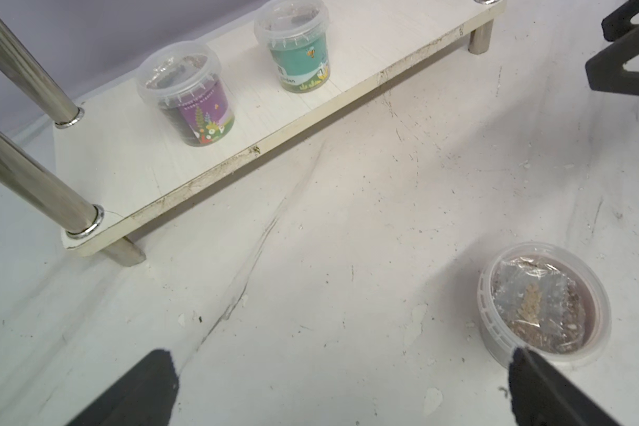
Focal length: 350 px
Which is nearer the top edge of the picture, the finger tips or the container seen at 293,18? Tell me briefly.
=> The container seen at 293,18 is nearer the top of the picture than the finger tips.
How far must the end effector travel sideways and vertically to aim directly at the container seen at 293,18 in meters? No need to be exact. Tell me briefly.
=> Translate 0.05 meters to the left and 0.06 meters up.
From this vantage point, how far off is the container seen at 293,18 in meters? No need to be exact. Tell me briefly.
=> I'd say 0.33 meters.
